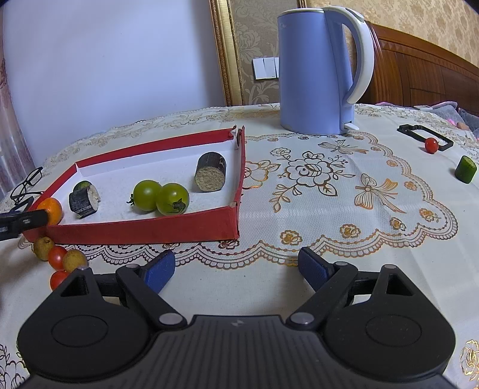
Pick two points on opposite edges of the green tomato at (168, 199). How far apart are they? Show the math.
Actual span ~ 3.3 cm
Edge pixels: (156, 199), (189, 199)
Apparent span = 189 - 156 = 33 px
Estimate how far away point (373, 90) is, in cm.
77.2
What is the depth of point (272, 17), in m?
0.659
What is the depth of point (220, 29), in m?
0.666
